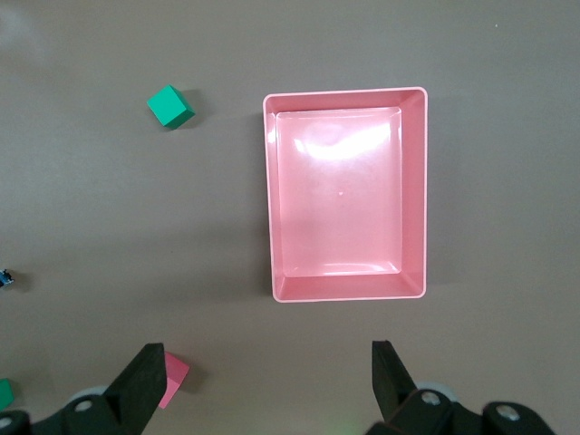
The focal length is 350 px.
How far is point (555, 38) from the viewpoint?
1.899 feet

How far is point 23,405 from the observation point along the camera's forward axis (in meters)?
0.719

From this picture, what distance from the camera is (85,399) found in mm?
106

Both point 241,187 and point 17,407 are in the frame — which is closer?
point 241,187

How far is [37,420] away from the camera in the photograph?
72.4cm

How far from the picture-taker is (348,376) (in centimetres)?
68.3

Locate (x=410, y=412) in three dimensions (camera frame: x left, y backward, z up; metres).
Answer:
(-0.033, -0.098, -0.055)

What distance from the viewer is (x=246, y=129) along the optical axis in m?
0.620

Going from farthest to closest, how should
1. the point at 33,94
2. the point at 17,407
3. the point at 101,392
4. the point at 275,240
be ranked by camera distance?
the point at 17,407 → the point at 33,94 → the point at 275,240 → the point at 101,392

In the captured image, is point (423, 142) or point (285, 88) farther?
point (285, 88)

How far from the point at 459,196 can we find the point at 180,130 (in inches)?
20.16

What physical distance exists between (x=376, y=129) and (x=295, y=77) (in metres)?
0.166

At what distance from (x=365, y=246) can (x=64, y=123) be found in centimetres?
59.1

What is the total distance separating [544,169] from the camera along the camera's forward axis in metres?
0.611

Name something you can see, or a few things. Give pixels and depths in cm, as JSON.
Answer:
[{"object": "pink bin", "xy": [346, 294], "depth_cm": 57.6}]

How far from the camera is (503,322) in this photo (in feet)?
2.148

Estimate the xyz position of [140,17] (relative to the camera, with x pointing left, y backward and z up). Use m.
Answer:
(0.261, -0.599, 0.347)

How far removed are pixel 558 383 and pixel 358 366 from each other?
0.385 metres
